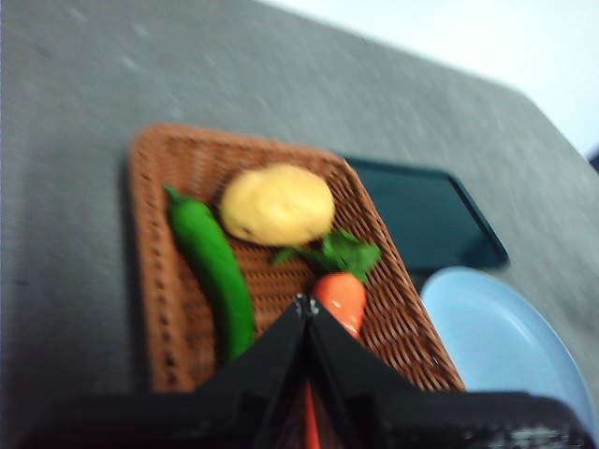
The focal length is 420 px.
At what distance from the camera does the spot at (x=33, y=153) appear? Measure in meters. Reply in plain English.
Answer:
The spot at (x=33, y=153) has a depth from the camera of 0.319 meters.
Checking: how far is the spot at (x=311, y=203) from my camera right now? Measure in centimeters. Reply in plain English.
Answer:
The spot at (x=311, y=203) lies at roughly 32.2 centimeters from the camera.
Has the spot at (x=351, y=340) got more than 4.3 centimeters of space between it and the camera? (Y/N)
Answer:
Y.
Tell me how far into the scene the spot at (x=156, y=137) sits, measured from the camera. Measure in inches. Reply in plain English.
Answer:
The z-distance from the camera to the spot at (x=156, y=137) is 11.8 inches.
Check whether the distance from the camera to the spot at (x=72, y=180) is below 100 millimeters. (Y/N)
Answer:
N.
